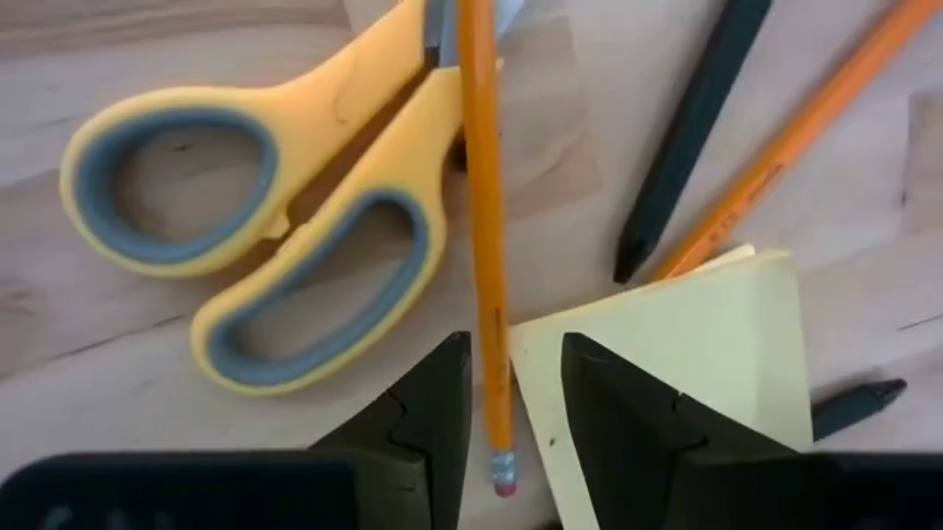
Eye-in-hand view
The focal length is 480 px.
**Were the yellow-handled scissors near [252, 221] exchanged with an item placed at the very middle of the picture, in which direction, right or left, would the yellow-handled scissors near [252, 221] be carried?**
right

**Trading the positions of the orange pencil near [484, 221] and the yellow-handled scissors near [252, 221], which of them, the orange pencil near [484, 221] or the yellow-handled scissors near [252, 221], moves to the right?**
the yellow-handled scissors

